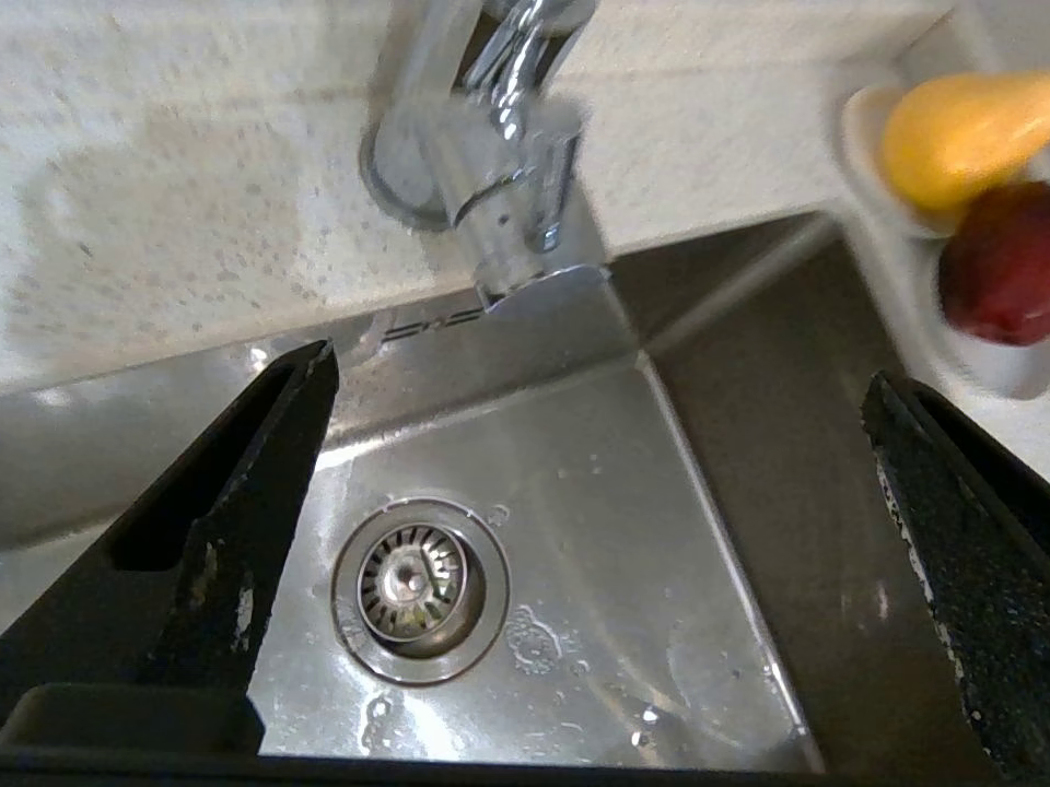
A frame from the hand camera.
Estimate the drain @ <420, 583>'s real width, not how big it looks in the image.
4.6 inches
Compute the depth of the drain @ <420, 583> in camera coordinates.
18.5 inches
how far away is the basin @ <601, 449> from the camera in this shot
21.8 inches
